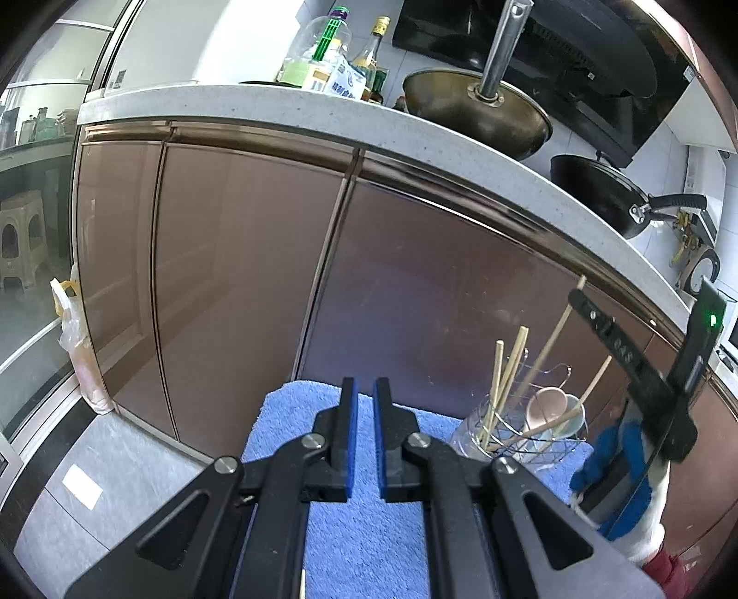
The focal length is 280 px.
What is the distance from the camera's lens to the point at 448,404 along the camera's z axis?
38.0 centimetres

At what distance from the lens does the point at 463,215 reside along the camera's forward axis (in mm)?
267

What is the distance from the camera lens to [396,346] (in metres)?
0.34

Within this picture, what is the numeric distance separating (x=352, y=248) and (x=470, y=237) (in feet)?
0.41

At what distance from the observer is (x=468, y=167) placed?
0.781ft

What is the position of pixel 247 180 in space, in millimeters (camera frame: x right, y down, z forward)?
(-129, -142, 268)

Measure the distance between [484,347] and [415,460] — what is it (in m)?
0.30

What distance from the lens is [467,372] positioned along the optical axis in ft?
1.16

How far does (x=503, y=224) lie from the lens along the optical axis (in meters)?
0.27

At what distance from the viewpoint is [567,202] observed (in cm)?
23.7

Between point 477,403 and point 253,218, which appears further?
point 477,403

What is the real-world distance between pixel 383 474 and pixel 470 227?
0.26 meters

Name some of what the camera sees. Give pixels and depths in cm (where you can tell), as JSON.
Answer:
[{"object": "steel wok", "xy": [479, 110], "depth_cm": 35.9}, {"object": "speckled countertop", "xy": [415, 134], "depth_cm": 23.0}, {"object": "blue towel", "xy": [359, 520], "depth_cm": 21.3}, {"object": "black pan", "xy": [599, 188]}, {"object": "plastic bag", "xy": [74, 331]}, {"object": "wire utensil holder", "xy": [521, 428]}]

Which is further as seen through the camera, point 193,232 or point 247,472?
point 193,232

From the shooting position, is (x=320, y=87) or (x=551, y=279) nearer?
(x=551, y=279)

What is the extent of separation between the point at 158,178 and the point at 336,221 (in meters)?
0.26

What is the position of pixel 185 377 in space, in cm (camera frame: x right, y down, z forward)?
(-31.1, 11.6, 40.9)

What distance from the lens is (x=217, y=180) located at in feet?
0.88
